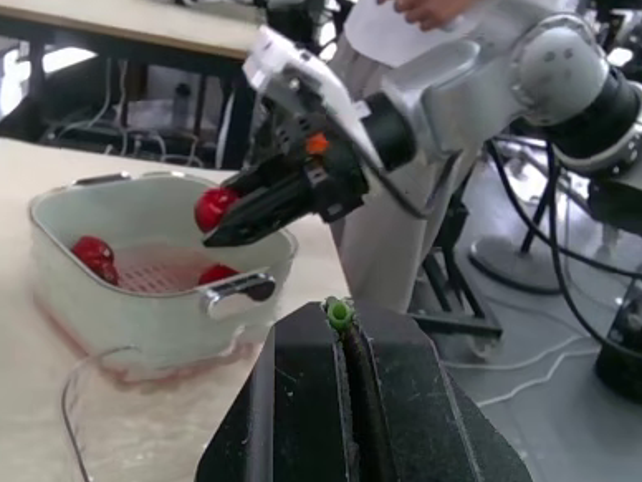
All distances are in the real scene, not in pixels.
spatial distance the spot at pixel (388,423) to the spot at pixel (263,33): 0.33 meters
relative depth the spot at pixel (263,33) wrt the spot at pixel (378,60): -0.62 meters
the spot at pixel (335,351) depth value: 0.08 meters
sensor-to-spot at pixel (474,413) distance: 0.07 meters
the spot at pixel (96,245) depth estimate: 0.45 meters
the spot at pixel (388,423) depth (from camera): 0.07 meters
